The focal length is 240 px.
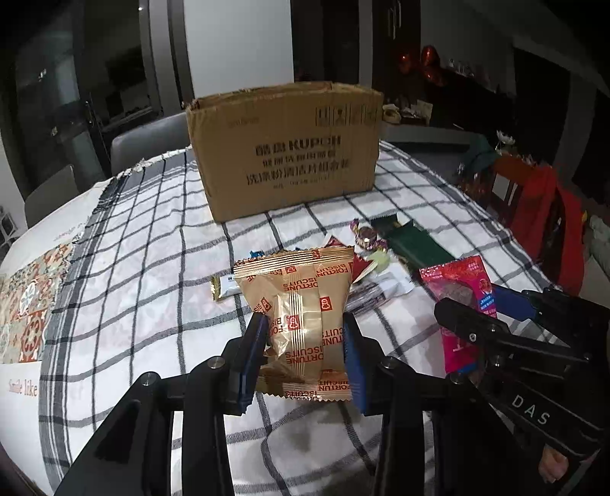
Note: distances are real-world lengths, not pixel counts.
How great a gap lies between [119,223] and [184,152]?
0.303 metres

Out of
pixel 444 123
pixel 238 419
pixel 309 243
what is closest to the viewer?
pixel 238 419

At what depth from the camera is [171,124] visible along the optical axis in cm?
55.3

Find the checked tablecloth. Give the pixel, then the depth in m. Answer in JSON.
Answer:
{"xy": [152, 267], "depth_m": 0.245}

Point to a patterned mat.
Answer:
(30,301)

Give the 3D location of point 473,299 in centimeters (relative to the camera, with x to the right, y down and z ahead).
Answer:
(11.5, 2.7, 12.4)

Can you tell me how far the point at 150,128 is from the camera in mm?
535

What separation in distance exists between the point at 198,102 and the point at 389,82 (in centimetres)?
254.3

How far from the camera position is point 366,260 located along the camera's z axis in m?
0.231

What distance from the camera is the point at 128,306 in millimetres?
206

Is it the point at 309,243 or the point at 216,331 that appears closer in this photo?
the point at 216,331

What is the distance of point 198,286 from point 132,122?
344.2 centimetres

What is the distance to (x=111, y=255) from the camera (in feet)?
0.868

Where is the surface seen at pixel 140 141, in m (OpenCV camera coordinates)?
(-0.508, -0.368, 0.535)

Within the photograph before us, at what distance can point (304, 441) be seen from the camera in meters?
0.126

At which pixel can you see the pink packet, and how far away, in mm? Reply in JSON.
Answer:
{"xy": [457, 282], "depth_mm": 136}

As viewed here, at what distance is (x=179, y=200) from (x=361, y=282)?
316 millimetres

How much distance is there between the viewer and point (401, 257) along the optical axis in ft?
0.758

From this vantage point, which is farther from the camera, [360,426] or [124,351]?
[124,351]

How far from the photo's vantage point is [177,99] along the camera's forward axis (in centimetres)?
100.9
